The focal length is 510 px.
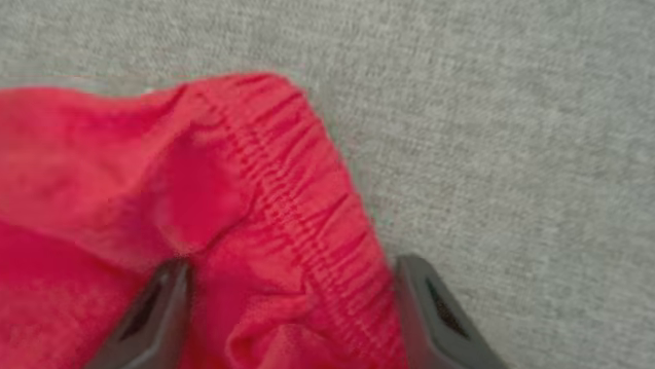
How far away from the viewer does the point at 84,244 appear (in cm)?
9.6

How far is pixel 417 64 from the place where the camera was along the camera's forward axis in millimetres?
112

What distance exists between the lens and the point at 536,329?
0.102m

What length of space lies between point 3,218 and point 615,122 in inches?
4.83

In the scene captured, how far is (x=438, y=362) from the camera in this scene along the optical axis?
0.081 metres

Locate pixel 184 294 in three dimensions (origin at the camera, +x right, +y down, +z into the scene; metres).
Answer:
(-0.028, 0.021, 0.095)

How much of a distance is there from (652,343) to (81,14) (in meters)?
0.139

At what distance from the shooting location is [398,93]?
11.1 cm

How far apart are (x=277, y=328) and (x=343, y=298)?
0.014 m

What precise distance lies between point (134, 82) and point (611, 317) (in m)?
0.110

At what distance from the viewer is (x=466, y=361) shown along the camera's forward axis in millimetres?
80

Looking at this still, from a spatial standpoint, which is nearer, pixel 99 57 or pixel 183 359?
pixel 183 359

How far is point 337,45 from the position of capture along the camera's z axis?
0.113 metres

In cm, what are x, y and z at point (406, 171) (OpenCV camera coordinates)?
(1.6, -0.3, 10.8)

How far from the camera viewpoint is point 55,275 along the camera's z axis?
97 millimetres

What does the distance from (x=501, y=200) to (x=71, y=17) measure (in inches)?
4.07

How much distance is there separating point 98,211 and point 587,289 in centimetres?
9.6

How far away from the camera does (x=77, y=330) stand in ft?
0.304

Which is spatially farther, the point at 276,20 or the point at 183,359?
the point at 276,20

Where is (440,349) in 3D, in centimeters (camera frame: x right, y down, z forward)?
(1.8, 2.7, 8.2)
